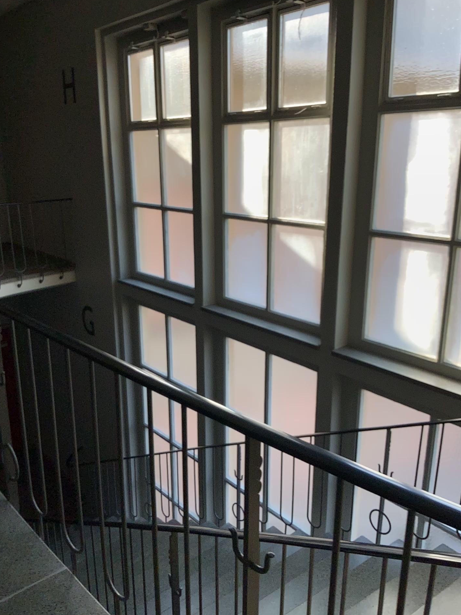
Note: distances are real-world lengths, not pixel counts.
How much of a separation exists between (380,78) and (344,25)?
0.43m

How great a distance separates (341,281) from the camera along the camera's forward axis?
12.8 ft

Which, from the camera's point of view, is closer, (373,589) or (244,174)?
(373,589)

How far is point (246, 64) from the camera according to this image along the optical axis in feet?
14.7

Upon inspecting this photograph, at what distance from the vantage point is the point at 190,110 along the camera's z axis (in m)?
4.90

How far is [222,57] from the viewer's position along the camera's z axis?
4.63 meters

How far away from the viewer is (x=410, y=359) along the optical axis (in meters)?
3.72

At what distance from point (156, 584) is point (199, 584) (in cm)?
71

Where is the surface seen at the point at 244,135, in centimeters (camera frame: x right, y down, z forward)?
(12, -157, 477)

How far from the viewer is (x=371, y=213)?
3774 mm

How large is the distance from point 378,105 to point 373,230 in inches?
33.4

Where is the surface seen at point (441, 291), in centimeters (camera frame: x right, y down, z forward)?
(140, -11, 347)

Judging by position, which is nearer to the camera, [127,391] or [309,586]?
[127,391]

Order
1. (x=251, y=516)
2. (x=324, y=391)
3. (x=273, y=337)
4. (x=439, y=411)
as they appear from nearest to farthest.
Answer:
(x=251, y=516)
(x=439, y=411)
(x=324, y=391)
(x=273, y=337)

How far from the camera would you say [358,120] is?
362cm

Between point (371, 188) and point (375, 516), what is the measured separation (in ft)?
7.48

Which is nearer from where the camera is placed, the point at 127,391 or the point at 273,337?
the point at 127,391

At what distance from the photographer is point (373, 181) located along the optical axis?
3.71m

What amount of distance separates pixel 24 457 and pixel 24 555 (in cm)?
36

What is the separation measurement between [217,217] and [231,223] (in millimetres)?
150

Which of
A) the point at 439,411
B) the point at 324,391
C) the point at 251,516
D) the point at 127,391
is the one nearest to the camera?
the point at 251,516

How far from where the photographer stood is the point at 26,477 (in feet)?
6.95

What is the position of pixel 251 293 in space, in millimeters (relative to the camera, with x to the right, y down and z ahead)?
(198, -130, 4987)
